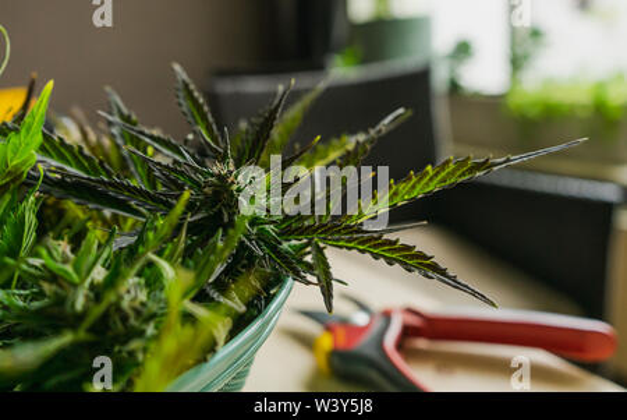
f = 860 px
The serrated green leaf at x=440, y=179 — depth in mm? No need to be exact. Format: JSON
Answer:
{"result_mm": 328}
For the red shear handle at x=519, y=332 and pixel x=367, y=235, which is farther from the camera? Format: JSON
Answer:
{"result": "red shear handle at x=519, y=332"}
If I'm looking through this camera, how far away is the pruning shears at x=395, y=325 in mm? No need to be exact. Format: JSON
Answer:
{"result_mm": 509}
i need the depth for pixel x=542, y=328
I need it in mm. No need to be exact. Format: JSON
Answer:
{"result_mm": 505}
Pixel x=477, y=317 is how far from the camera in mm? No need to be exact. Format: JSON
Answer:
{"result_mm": 511}
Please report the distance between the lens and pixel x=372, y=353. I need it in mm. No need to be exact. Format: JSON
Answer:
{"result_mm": 475}
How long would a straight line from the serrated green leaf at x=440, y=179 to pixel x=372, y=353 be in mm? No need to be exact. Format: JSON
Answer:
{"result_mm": 174}
